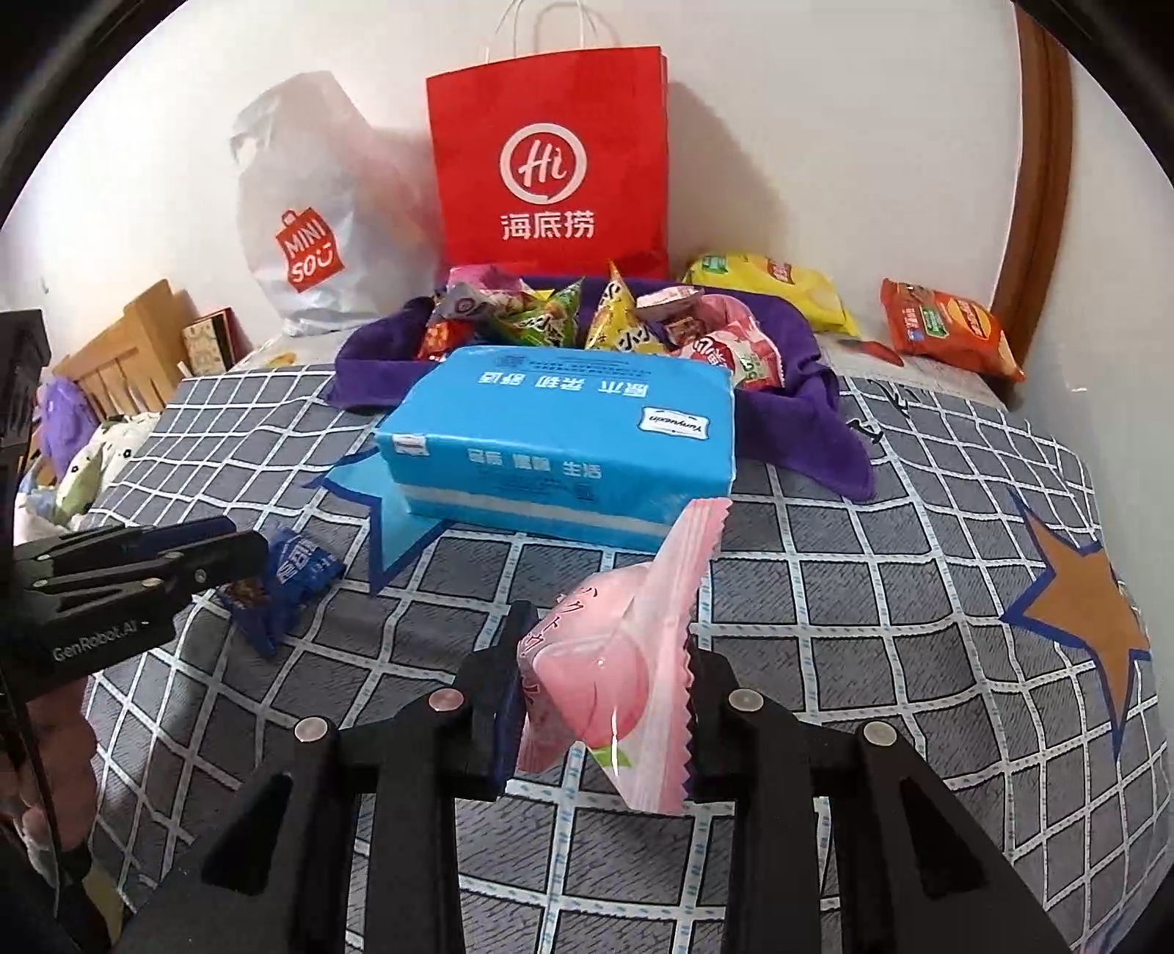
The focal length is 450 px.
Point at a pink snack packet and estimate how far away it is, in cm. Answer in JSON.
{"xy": [605, 660], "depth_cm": 8.8}
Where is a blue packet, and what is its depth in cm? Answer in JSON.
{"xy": [266, 604], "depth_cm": 16.2}
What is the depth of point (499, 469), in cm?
18.1
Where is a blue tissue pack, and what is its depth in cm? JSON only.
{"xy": [556, 442], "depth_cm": 17.1}
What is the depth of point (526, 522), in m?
0.20
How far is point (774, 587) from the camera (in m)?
0.18
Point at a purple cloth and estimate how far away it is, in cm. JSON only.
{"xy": [792, 428], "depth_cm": 22.8}
